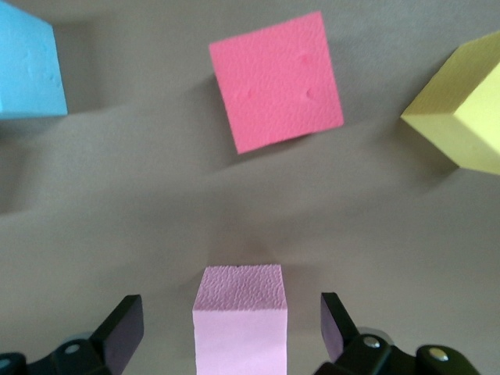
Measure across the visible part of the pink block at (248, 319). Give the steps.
Real size ≈ 5.8 cm
Edges: (193, 319), (287, 319)
Size in the image = 287 − 193 = 94 px
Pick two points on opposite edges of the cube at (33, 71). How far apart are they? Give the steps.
Real size ≈ 6.3 cm
Edges: (33, 16), (33, 116)
Size in the image = 116 − 16 = 100 px
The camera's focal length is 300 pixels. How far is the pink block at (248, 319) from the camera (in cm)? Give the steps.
Distance = focal length × real size ÷ size in the image = 300 × 5.8 ÷ 94 = 18.5 cm
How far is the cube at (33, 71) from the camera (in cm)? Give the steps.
Distance = focal length × real size ÷ size in the image = 300 × 6.3 ÷ 100 = 18.9 cm
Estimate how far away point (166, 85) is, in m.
0.21
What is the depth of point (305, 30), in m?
0.15
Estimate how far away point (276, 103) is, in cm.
16.0
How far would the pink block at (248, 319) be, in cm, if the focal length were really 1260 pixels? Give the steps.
Distance = focal length × real size ÷ size in the image = 1260 × 5.8 ÷ 94 = 77.7 cm
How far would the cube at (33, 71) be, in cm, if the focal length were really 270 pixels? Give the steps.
Distance = focal length × real size ÷ size in the image = 270 × 6.3 ÷ 100 = 17.0 cm
